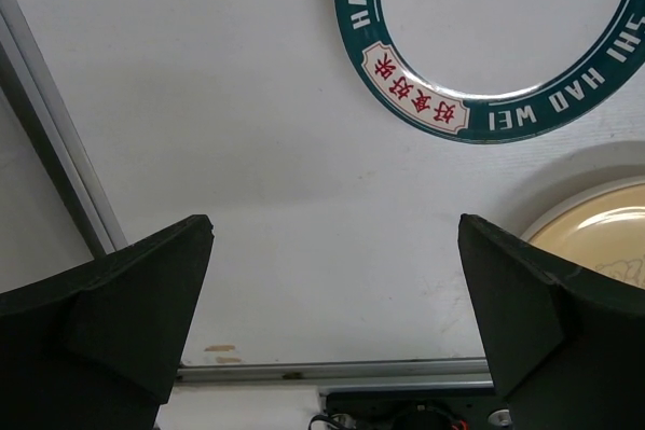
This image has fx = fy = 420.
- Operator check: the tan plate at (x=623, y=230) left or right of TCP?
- Right, no doubt.
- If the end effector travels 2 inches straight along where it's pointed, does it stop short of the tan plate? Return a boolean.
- True
